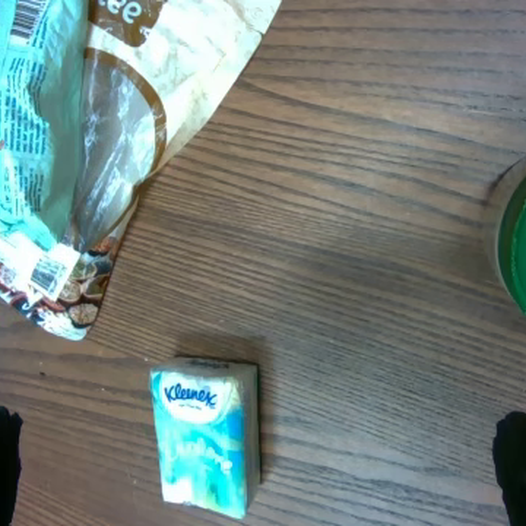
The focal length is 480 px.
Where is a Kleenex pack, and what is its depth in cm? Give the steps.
Location: (203, 389)
Edges: (158, 439), (257, 436)
Size in the image = sqrt((257 - 158)**2 + (439 - 436)**2) = 99 px
Real size ~ 5.2 cm
Depth = focal length * real size / size in the image = 480 * 5.2 / 99 = 25.2 cm
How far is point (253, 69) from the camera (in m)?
0.228
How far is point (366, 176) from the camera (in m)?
0.218
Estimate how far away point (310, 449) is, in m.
0.249
